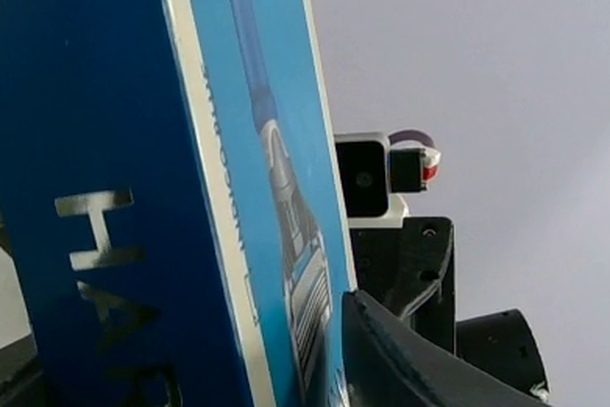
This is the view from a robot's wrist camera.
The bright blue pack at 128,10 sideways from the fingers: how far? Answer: 0.011 m to the left
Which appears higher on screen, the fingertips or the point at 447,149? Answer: the point at 447,149
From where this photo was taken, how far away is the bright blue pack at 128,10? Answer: 0.079 m
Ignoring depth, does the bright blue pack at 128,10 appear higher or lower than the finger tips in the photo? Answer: higher
